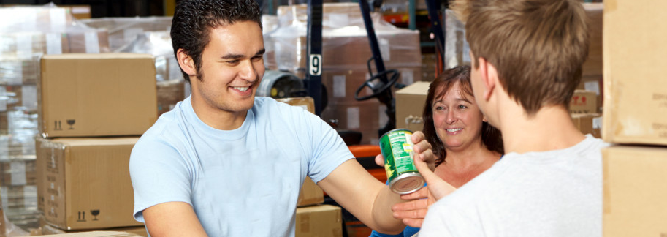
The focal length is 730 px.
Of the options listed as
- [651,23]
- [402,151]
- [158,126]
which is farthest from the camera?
[158,126]

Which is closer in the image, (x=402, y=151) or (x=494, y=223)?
(x=494, y=223)

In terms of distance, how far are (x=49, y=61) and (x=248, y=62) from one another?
5.93 feet

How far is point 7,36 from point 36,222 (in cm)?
142

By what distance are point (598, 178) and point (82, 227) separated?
2733 mm

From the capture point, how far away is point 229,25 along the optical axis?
210cm

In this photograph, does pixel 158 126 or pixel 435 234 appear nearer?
pixel 435 234

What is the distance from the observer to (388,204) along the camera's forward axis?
81.0 inches

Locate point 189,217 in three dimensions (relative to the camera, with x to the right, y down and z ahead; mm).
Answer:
(-361, 248, 1845)

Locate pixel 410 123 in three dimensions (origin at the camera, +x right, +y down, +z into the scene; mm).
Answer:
(435, 31, 4152)

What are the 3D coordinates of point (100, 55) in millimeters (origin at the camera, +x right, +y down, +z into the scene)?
(-1154, -313, 3645)

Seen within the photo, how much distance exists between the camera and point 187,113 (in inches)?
84.9

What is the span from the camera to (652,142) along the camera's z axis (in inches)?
42.0

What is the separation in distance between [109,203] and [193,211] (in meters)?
1.63

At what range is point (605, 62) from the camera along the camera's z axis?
1.12 meters

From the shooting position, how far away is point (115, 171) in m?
3.41

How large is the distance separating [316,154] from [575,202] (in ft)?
3.84

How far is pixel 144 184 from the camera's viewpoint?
6.21ft

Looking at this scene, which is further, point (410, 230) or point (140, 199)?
point (410, 230)

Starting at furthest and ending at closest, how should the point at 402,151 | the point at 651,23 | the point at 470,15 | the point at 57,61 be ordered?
the point at 57,61
the point at 402,151
the point at 470,15
the point at 651,23

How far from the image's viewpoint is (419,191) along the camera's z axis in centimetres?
189

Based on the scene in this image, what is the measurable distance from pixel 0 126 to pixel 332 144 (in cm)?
406

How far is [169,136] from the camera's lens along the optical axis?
2.02 metres
